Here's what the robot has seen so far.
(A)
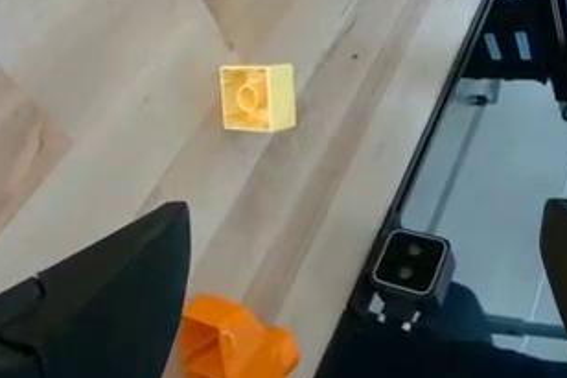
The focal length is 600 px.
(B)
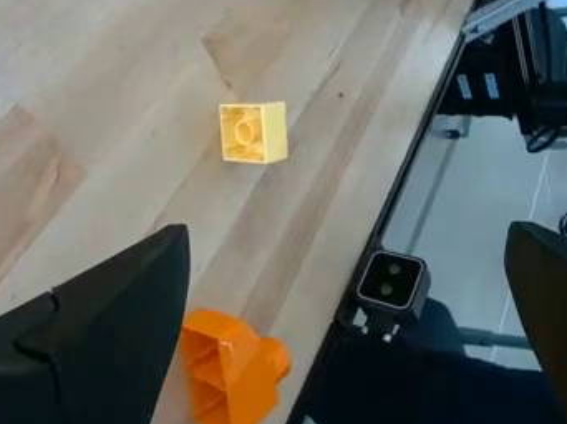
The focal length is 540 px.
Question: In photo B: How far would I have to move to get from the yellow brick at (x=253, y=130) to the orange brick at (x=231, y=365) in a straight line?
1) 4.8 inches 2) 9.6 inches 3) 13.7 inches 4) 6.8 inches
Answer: 1)

